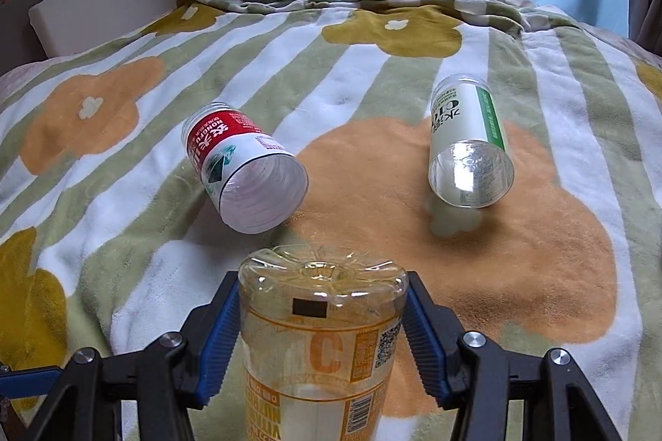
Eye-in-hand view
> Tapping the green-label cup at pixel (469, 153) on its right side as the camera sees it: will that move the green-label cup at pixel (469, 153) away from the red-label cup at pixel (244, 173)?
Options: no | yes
no
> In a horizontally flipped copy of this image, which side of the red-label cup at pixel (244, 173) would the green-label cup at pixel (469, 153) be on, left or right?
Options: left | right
left
